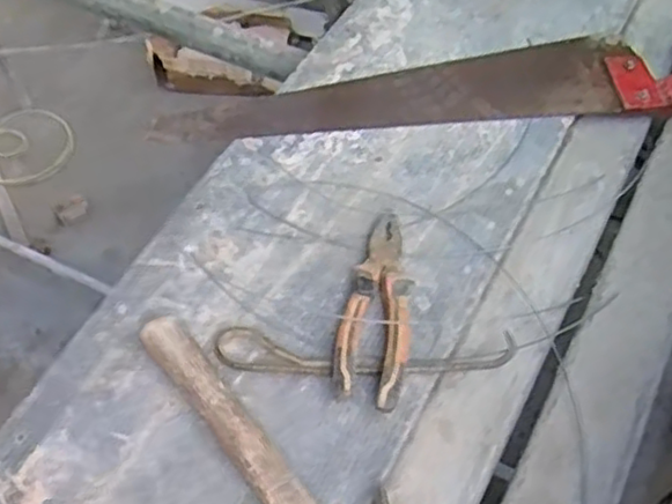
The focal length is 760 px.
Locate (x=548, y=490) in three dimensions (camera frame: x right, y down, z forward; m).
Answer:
(0.167, 0.188, 0.591)

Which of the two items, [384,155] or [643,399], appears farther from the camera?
[384,155]

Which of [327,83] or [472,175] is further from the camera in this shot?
[327,83]

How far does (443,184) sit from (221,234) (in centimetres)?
21.9

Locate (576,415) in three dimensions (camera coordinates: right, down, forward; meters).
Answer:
(0.199, 0.136, 0.622)

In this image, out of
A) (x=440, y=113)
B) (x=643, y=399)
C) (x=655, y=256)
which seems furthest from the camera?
(x=440, y=113)

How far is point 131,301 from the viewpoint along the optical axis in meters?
0.69

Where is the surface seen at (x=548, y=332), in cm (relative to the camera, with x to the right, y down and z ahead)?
(18.8, 7.1, 66.3)

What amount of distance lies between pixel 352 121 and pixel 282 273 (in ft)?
0.62

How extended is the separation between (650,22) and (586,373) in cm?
45.5

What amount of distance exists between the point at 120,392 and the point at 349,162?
12.01 inches

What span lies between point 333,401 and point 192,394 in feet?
0.38

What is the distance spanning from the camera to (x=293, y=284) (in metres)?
0.69

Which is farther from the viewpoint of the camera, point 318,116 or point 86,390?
point 318,116

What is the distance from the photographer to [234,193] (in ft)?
2.44

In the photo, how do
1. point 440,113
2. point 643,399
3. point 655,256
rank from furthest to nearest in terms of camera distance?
point 440,113, point 655,256, point 643,399

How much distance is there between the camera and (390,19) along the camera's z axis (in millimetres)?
870

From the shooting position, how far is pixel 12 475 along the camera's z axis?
604 mm

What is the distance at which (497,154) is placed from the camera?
0.75 m

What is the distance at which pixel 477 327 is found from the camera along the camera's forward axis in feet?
2.19

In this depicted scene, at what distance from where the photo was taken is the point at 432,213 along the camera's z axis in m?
0.72

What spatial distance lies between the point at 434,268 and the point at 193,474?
0.27 meters

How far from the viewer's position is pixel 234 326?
66.5 centimetres
